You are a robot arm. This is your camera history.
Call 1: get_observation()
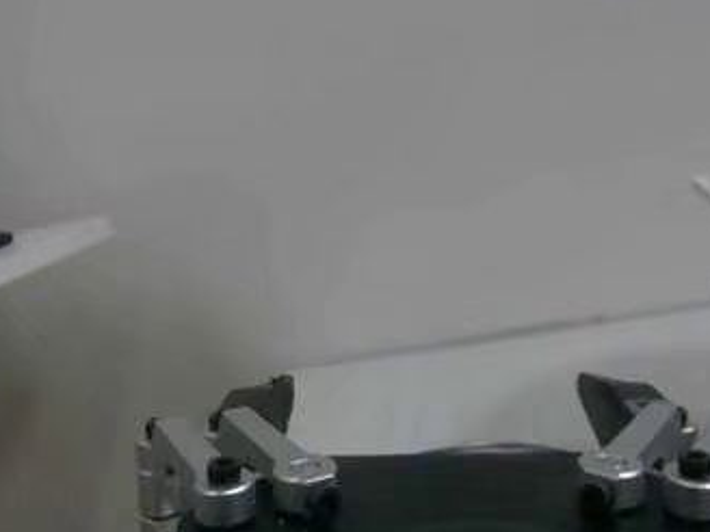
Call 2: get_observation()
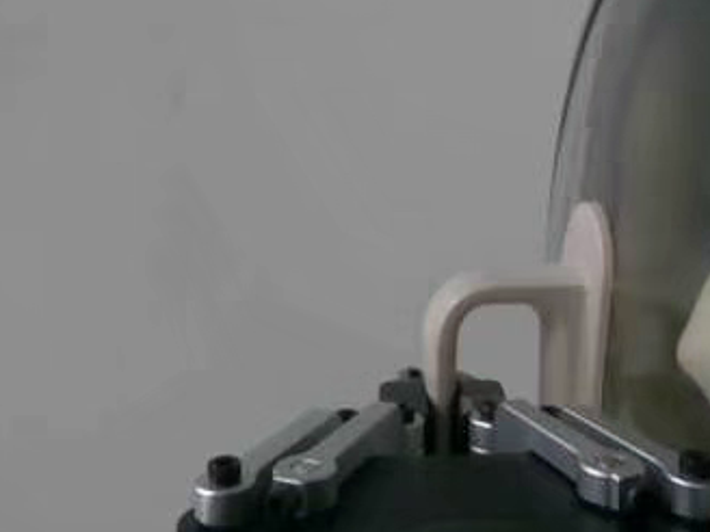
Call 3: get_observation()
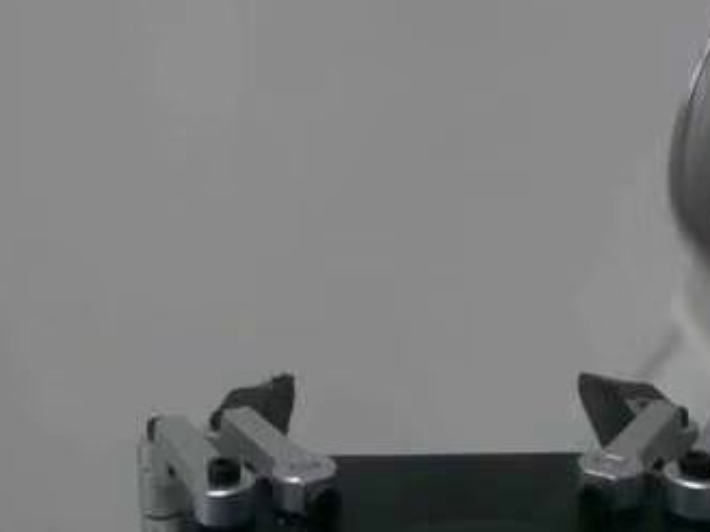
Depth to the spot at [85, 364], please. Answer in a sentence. The camera is 69.8 cm from the spot at [85, 364].
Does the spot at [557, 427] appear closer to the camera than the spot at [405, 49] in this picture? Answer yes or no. no
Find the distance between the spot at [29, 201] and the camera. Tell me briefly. 64.8 cm or so.
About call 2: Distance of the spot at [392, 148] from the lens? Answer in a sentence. It's 52.2 cm away.
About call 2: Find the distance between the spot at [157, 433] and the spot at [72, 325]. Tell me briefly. Close to 10.3 cm.
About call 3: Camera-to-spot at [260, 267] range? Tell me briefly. Approximately 65.2 cm.
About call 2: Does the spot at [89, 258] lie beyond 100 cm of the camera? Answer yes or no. no
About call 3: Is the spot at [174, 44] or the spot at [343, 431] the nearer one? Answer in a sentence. That's the spot at [174, 44].
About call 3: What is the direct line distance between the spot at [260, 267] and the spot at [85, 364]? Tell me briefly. Close to 19.9 cm.
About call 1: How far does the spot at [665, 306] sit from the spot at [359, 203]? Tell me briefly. About 32.4 cm, straight-line.
